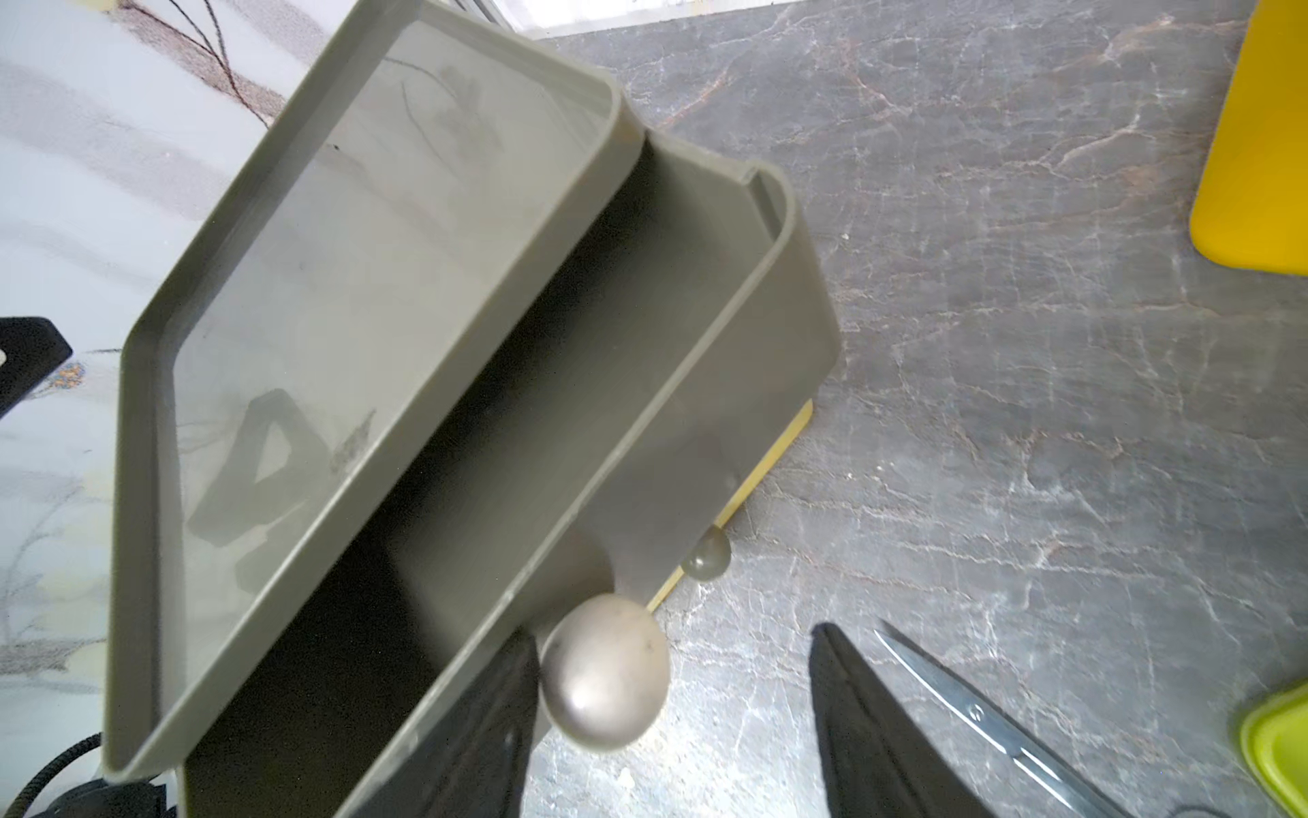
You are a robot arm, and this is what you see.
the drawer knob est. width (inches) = 1.0
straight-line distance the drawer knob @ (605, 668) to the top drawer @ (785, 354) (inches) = 2.7
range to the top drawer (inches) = 4.0
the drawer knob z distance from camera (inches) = 3.4
